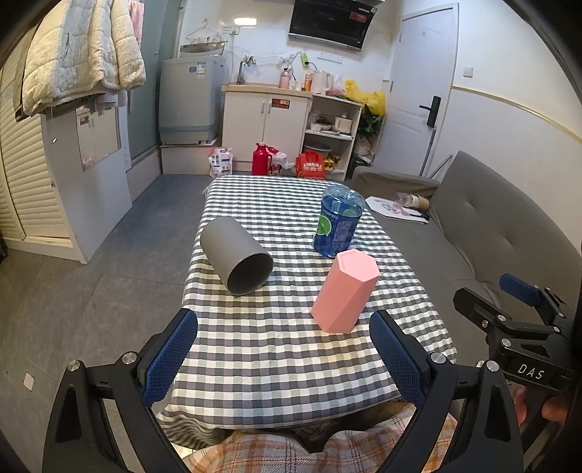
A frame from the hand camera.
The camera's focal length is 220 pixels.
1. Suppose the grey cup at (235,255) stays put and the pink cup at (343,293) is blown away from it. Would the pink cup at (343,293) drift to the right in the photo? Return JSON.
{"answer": "yes"}
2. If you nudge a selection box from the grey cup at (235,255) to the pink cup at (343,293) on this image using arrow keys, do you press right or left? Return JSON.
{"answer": "right"}
